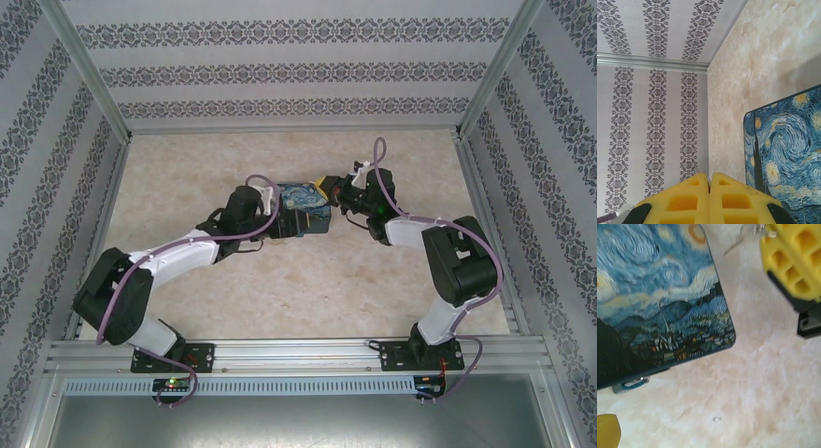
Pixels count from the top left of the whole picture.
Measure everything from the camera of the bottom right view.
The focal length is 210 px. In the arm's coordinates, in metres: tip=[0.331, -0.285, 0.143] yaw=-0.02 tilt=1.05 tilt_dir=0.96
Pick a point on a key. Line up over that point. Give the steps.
Key: at (733, 245)
Where the gripper would land: (619, 424)
Offset right in the picture ~ 0.141 m
Offset up in the picture ~ 0.301 m
Picture right, in the arm's axes = (cos(yaw), sin(yaw)) = (cos(-0.02), sin(-0.02)) = (1.000, -0.020)
Picture up, in the arm's axes = (-sin(yaw), cos(yaw)) = (0.020, 1.000)
Move = offset right * picture right + offset up * picture up = 0.141 * (1.000, -0.020) + 0.301 * (0.020, 1.000) = (0.147, 0.298) m
New position = tip + move = (0.331, -0.285) + (0.147, 0.298) = (0.478, 0.013) m
Distance to move = sqrt(0.147**2 + 0.298**2) = 0.332 m
Lined up already (within 0.02 m)? 0.332 >= 0.02, so no
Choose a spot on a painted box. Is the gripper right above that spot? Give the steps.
Painted box: at (635, 302)
Where the gripper would land: (619, 424)
Offset right in the picture ~ -0.030 m (measured parallel to the ground, though from here the point appears right of the landing spot)
Offset up in the picture ~ 0.075 m
Picture right, in the arm's axes = (cos(yaw), sin(yaw)) = (cos(-0.02), sin(-0.02)) = (1.000, -0.020)
Picture up, in the arm's axes = (-sin(yaw), cos(yaw)) = (0.020, 1.000)
Move = offset right * picture right + offset up * picture up = -0.030 * (1.000, -0.020) + 0.075 * (0.020, 1.000) = (-0.028, 0.076) m
New position = tip + move = (0.331, -0.285) + (-0.028, 0.076) = (0.303, -0.209) m
Distance to move = sqrt((-0.028)**2 + 0.076**2) = 0.081 m
Lined up (within 0.02 m)? 0.081 >= 0.02, so no
